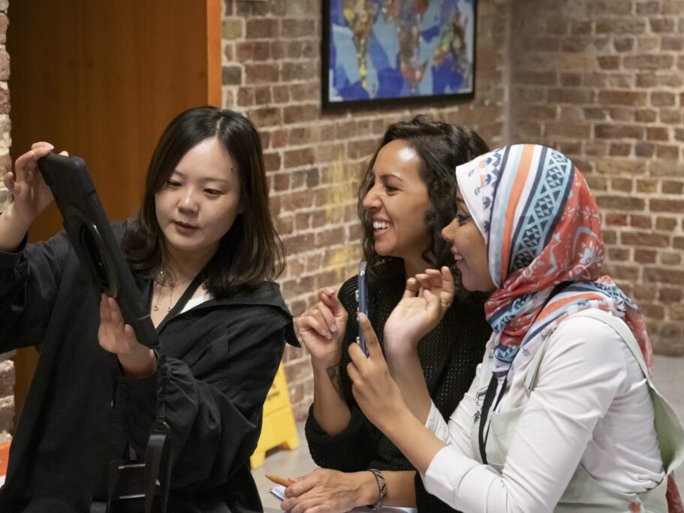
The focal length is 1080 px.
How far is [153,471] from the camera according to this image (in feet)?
5.56

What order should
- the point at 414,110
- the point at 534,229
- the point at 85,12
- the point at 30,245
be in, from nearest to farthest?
the point at 534,229 < the point at 30,245 < the point at 85,12 < the point at 414,110

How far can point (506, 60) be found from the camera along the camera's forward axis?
6.76 metres

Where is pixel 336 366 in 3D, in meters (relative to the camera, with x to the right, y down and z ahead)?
(-0.01, 0.24, 2.32)

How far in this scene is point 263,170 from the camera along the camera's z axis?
2.35 m

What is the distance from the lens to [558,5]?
6573 millimetres

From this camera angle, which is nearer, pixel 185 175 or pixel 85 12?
pixel 185 175

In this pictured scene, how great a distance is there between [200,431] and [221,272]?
40 centimetres

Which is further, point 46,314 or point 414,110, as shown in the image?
point 414,110

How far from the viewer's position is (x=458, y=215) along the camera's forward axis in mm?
2064

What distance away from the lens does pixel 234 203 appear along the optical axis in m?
2.28

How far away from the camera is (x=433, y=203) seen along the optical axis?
2.54 metres

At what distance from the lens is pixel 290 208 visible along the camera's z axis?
16.1 feet

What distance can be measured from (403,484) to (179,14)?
2182mm

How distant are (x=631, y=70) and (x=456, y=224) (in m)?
4.72

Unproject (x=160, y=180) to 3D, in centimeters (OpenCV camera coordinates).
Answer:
(-38, -16, 227)

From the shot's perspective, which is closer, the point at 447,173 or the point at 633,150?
the point at 447,173

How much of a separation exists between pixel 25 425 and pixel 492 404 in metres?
0.93

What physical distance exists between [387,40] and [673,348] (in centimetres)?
258

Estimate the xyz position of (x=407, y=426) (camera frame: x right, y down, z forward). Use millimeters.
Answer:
(119, 310, 1974)

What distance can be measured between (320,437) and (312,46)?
2895 millimetres

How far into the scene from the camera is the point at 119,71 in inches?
157

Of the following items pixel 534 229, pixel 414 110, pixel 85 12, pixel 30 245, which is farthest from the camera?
pixel 414 110
